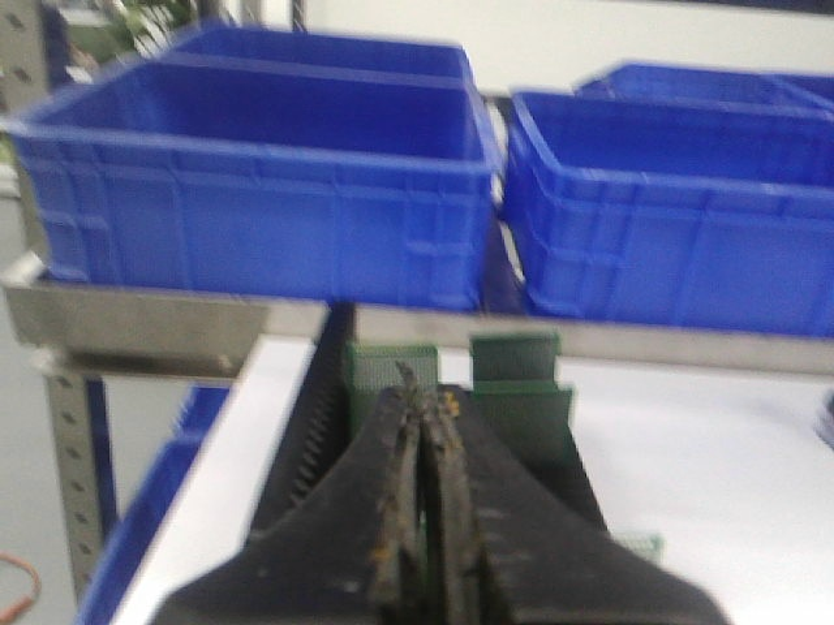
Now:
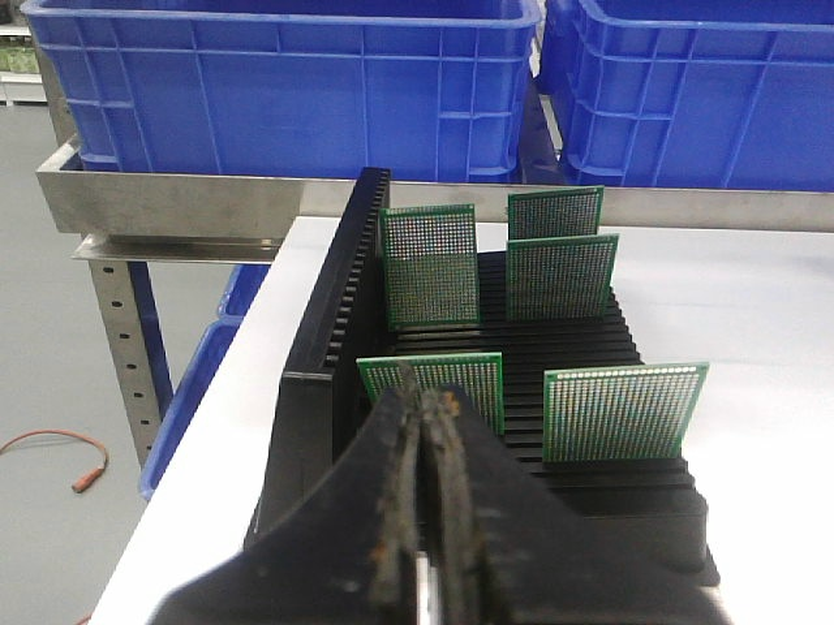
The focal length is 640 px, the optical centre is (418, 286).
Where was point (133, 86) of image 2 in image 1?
[111, 206]
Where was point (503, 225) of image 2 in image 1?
[466, 359]
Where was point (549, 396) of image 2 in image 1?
hidden
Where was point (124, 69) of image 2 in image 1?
[103, 191]
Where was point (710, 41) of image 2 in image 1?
[655, 193]
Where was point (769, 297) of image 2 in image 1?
[720, 436]
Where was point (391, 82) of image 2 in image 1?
[361, 215]
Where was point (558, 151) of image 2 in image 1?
[518, 280]
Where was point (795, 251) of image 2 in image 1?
[744, 390]
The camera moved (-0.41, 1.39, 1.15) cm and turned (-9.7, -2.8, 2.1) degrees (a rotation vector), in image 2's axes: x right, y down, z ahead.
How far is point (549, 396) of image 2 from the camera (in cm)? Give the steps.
Same point in image 1: hidden, so can't triangulate
Depth by eye: about 26.5 cm
